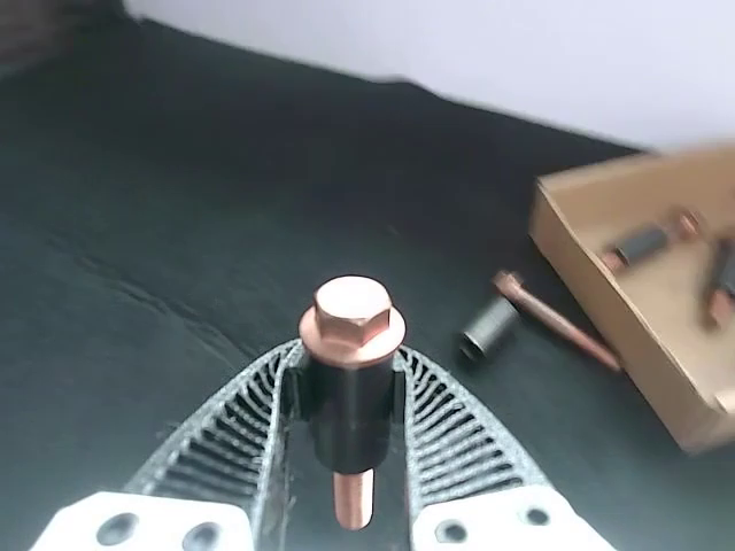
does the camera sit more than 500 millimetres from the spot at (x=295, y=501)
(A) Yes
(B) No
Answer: (B) No
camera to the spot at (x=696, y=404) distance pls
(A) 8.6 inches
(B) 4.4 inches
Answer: (A) 8.6 inches
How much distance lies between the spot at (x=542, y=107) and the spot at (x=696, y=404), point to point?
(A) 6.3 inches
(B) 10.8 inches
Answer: (B) 10.8 inches
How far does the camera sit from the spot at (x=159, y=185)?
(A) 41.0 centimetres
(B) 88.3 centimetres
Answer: (A) 41.0 centimetres
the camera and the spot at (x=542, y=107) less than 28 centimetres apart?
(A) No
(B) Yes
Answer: (A) No
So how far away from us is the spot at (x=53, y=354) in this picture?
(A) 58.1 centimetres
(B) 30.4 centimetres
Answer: (B) 30.4 centimetres
